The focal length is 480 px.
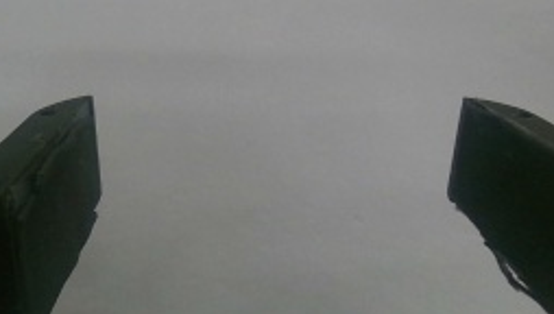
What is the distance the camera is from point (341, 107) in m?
0.166

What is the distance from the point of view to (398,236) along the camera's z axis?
14.6cm

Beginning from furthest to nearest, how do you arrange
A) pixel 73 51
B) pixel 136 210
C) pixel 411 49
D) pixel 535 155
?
pixel 411 49, pixel 73 51, pixel 136 210, pixel 535 155

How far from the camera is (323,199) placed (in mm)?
146

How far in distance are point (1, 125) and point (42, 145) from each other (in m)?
0.079

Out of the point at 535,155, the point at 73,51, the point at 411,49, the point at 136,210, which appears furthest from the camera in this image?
the point at 411,49

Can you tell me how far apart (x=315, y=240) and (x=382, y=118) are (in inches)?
2.11

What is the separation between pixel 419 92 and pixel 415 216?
51mm

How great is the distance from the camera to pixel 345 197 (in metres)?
0.148

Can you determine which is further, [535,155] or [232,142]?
[232,142]

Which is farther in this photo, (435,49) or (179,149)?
(435,49)

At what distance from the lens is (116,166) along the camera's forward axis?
0.446ft

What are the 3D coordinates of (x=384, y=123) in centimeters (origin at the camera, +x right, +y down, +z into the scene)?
(3.6, -1.2, 16.7)

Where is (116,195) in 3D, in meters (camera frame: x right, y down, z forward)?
(-0.046, 0.011, 0.132)

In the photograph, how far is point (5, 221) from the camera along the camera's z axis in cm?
6.0

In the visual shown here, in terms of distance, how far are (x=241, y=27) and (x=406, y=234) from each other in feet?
0.304

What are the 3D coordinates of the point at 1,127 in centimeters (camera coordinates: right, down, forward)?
(-8.3, -0.9, 13.3)

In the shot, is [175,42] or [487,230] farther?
[175,42]

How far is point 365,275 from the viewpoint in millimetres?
137

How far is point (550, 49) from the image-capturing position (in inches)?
8.15

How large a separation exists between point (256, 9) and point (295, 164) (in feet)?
0.228

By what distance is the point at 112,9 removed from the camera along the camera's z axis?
166 mm
